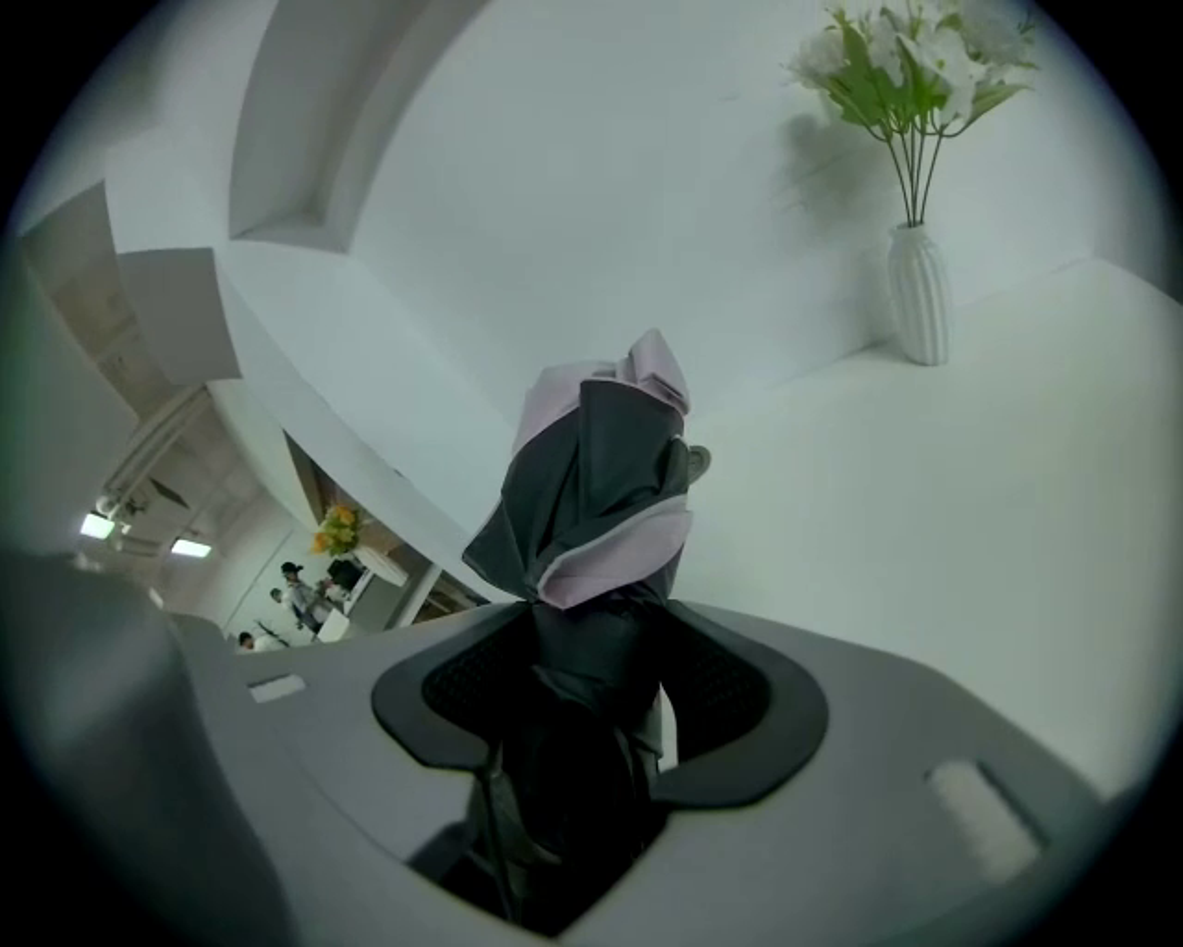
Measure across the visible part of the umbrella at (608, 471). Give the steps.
Actual size ≈ 7.5 cm
Edges: (516, 435), (688, 503)
Apparent size = √((688 - 516)² + (503 - 435)²) = 185 px
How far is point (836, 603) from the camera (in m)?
0.125
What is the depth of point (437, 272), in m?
0.306
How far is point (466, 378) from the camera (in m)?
0.423
